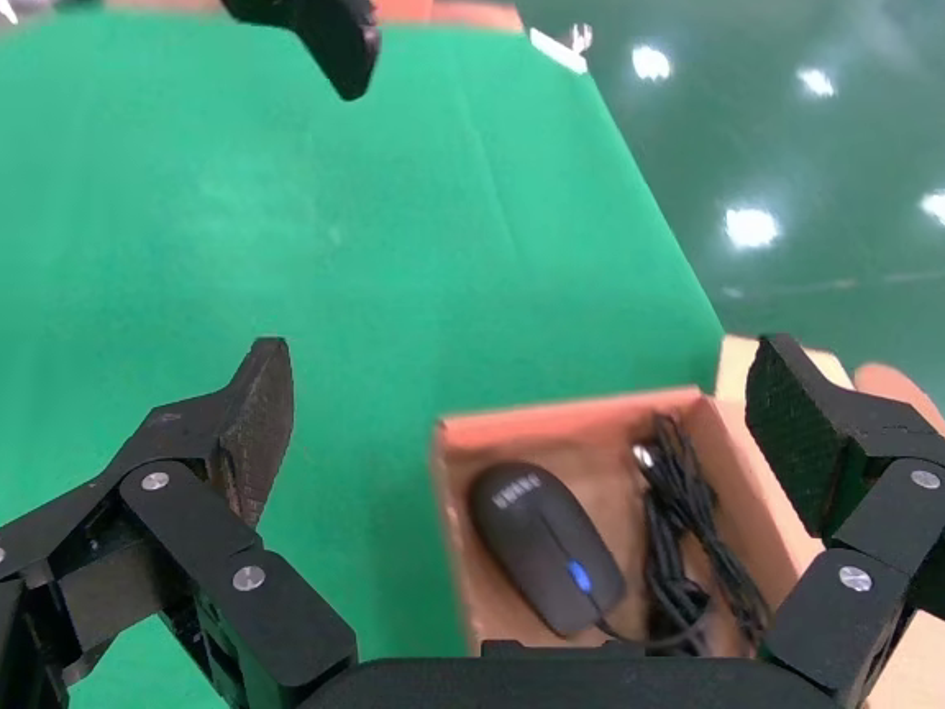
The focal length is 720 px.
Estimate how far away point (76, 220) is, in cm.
51.1
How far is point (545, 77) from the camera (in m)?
0.74
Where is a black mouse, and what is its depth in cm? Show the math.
Position in the image: (534, 527)
Endpoints: (492, 466), (598, 619)
Apparent size = sqrt((598 - 492)^2 + (619 - 466)^2) = 186 px
True size ≈ 9.6 cm
Distance from the camera = focal length * true size / apparent size = 720 * 9.6 / 186 = 37.2 cm
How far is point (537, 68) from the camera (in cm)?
75.1
